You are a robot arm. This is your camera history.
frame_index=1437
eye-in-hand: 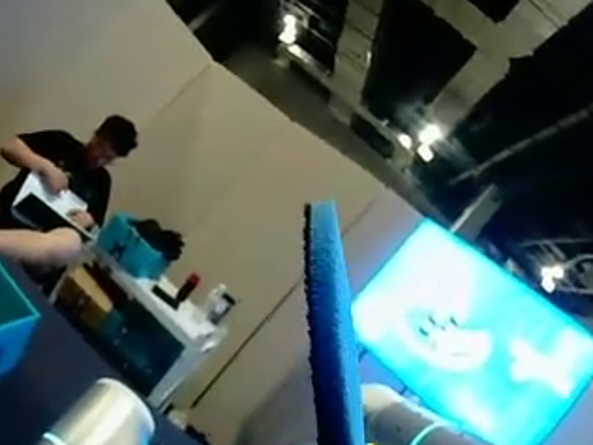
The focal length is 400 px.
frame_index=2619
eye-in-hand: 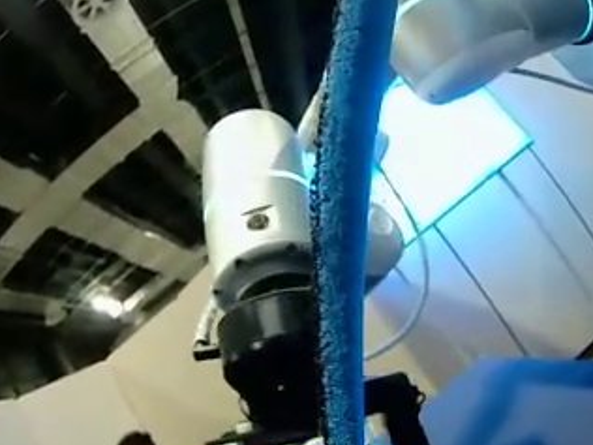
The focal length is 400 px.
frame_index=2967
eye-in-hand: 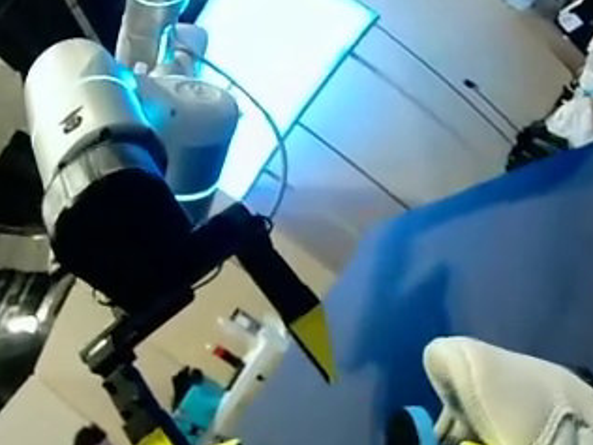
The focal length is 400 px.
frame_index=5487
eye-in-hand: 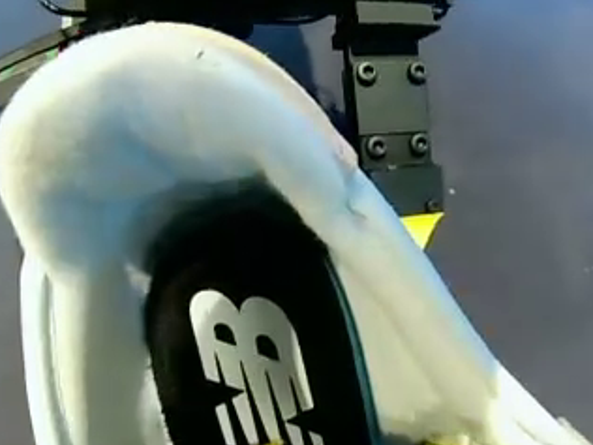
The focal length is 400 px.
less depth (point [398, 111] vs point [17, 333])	point [398, 111]
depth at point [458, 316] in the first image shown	1.50 metres
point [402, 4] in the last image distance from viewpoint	0.09 metres
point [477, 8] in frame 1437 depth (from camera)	4.07 metres
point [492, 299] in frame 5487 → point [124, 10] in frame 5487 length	0.16 metres
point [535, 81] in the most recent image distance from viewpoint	0.19 metres
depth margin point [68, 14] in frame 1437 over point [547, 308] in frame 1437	0.45 metres
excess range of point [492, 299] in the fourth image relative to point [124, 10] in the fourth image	0.06 metres
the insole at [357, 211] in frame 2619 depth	0.06 metres
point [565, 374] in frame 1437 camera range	1.14 metres
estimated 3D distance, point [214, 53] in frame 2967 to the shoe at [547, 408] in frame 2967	1.79 metres
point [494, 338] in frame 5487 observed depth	0.14 metres
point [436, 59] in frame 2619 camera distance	0.33 metres
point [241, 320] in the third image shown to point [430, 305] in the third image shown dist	1.65 metres
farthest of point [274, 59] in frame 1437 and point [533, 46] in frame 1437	point [274, 59] in frame 1437
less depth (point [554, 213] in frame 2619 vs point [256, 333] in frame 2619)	point [256, 333] in frame 2619
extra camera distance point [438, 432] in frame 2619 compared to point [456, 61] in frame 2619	0.29 metres
